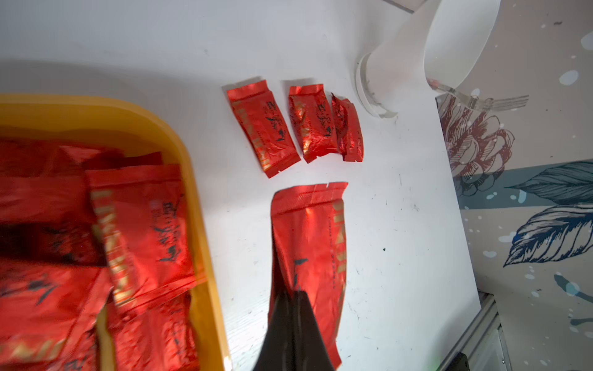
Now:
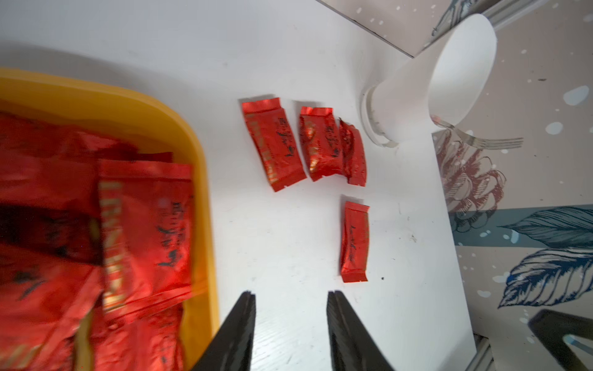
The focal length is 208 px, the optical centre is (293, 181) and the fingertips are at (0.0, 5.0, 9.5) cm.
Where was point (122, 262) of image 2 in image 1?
[125, 262]
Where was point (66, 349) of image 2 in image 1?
[89, 340]
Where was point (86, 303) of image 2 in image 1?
[100, 300]
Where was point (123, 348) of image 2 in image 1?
[139, 334]
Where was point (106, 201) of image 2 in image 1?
[100, 209]
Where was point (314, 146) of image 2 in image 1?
[306, 127]
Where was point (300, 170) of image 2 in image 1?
[293, 153]
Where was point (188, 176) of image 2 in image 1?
[176, 175]
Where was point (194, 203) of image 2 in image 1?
[186, 201]
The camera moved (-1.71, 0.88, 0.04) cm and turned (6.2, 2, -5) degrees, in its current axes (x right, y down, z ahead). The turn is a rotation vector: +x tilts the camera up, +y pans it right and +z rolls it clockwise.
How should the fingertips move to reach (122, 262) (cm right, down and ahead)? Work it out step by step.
Match in image 1: (125, 262)
Lens distortion: small
Without the rotation = (125, 262) rotated by (-6.2, -2, 5) degrees = (96, 275)
Parallax in x = 96 - 122 = -26 px
Pixels from centre = 96 - 293 = -197 px
Depth = (focal length * move right - pixels from centre * move ahead) / parallax = (208 * (-1.71) - (-197) * 0.04) / (-26) = (-355.68 - (-7.88)) / (-26) = -347.8 / (-26) = 13.4 cm
Right of the camera ≈ -11.1 cm
Down from the camera ≈ 4.9 cm
From the fingertips = (right, down, depth) - fingertips = (-11.1, 4.9, 13.4) - (0.0, 5.0, 9.5) = (-11.1, -0.1, 3.9) cm
If I closed now, would that point be between the fingertips? no
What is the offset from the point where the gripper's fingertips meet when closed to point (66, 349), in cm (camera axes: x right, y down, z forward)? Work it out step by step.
Match in image 1: (89, 340)
Lens distortion: small
Without the rotation = (89, 340) rotated by (-6.2, -2, 5) degrees = (38, 364)
Parallax in x = 38 - 66 = -28 px
Pixels from centre = 38 - 293 = -255 px
Depth = (focal length * move right - pixels from centre * move ahead) / parallax = (208 * (-1.71) - (-255) * 0.04) / (-28) = (-355.68 - (-10.2)) / (-28) = -345.48 / (-28) = 12.3 cm
Right of the camera ≈ -13.5 cm
Down from the camera ≈ 9.3 cm
From the fingertips = (right, down, depth) - fingertips = (-13.5, 9.3, 12.3) - (0.0, 5.0, 9.5) = (-13.5, 4.3, 2.8) cm
If I closed now, would that point be between the fingertips? no
